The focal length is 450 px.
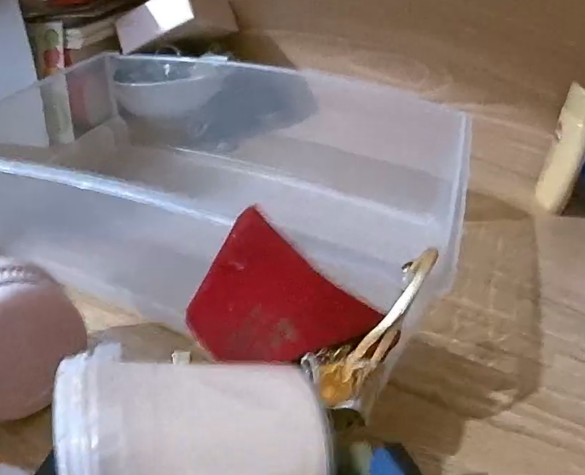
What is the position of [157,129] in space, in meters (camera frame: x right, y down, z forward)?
(-0.100, -0.087, 0.329)

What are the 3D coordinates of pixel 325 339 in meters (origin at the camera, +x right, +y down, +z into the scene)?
(0.009, 0.028, 0.123)

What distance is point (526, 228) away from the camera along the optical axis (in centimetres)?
28.9

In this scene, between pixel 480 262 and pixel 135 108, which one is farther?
pixel 135 108

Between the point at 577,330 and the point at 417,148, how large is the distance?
0.140 m

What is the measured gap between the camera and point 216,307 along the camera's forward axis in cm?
14.5

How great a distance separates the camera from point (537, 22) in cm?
28.1

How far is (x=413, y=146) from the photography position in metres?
0.260

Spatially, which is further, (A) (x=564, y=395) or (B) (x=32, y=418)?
(A) (x=564, y=395)

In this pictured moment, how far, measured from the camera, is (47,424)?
0.148m

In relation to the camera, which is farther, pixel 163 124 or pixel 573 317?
pixel 163 124

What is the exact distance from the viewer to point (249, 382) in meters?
0.112

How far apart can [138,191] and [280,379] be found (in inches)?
3.09

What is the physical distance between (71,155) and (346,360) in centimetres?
25.9

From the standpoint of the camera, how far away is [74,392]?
90mm

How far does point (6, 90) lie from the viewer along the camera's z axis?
1.055 feet

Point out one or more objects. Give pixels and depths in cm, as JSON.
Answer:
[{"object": "white jar", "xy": [198, 456], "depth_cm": 9.1}, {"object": "red card", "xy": [270, 297], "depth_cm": 12.8}]

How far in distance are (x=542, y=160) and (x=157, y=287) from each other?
1.074 ft
